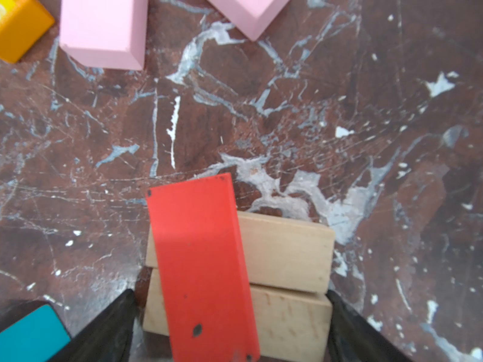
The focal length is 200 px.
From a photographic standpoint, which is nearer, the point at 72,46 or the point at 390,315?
the point at 72,46

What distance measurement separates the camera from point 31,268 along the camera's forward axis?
9.1 cm

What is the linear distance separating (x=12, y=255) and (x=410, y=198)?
0.19 m

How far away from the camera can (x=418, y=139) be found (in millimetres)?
103

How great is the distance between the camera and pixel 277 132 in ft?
0.33

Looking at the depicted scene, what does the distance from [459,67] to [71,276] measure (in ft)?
0.68

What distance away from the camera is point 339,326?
0.08m

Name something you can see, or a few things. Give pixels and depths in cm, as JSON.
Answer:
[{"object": "red block", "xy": [204, 263], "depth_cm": 6.7}]

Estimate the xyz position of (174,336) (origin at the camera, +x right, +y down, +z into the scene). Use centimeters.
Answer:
(-2.3, 4.9, 6.8)

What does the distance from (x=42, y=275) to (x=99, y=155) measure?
6.2 cm

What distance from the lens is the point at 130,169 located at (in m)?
0.09

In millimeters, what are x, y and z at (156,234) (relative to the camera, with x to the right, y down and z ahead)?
(-29, 17, 67)

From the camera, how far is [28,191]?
0.299 feet

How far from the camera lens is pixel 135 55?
0.09 metres

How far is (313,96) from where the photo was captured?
0.10 m

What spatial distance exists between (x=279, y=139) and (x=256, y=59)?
0.04 metres

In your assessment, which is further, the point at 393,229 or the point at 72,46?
the point at 393,229
